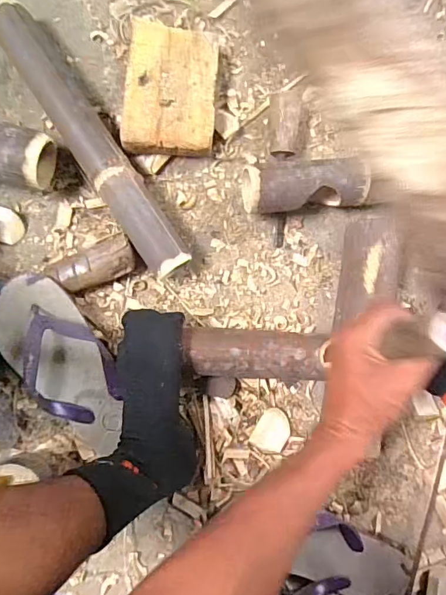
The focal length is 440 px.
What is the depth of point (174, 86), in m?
0.56
